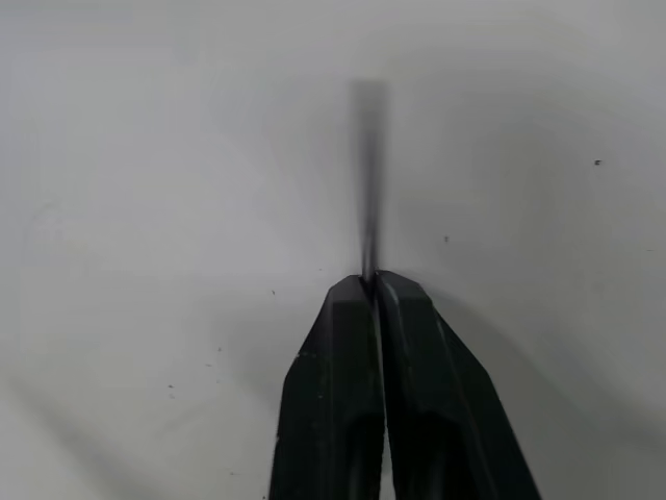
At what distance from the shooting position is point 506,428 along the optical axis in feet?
0.198

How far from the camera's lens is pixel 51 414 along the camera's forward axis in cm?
12.2

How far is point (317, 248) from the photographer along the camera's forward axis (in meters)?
0.106

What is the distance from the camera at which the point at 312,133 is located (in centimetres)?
10.4

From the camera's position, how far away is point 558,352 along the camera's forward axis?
100mm

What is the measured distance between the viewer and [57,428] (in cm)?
12.2

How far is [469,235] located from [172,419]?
0.095 metres

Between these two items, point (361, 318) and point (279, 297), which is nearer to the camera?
point (361, 318)

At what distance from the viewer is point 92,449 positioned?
0.120m

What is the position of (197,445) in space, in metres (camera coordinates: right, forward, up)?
(-0.037, 0.113, -0.055)

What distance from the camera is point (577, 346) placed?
0.100 m

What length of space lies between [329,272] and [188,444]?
6.4 centimetres

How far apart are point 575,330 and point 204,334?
0.096 m

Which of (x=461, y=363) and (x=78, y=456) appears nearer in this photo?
(x=461, y=363)

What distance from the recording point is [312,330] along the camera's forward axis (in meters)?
0.077

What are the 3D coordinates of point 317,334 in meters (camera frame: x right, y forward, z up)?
(-0.002, 0.073, -0.015)

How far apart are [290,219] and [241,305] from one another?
0.027 m

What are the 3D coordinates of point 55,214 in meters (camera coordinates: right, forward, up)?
(-0.081, 0.119, 0.010)

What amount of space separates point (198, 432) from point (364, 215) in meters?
0.076

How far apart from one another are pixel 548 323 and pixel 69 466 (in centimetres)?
14.4
